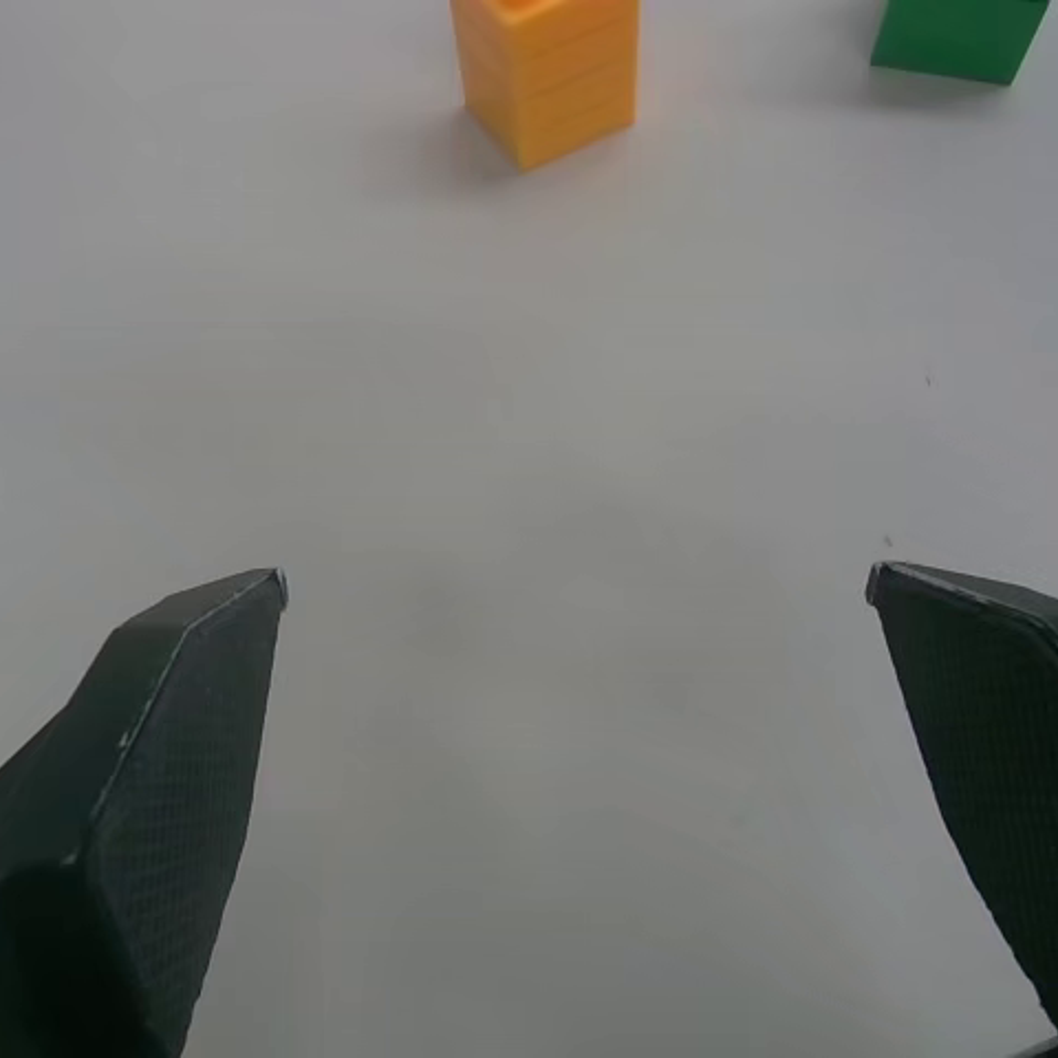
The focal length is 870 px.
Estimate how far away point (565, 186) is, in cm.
19.2
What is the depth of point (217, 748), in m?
0.08
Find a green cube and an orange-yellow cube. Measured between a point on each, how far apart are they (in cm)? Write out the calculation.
Green cube: at (955, 38), depth ≈ 19.6 cm
Orange-yellow cube: at (549, 67), depth ≈ 18.8 cm
Difference in the image plane ≈ 9.4 cm
Depth difference = 19.6 − 18.8 = 0.8 cm
Total distance = √(difference in the image plane² + depth difference²) = √(9.4² + 0.8²) = 9.4 cm
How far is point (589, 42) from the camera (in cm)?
18.6
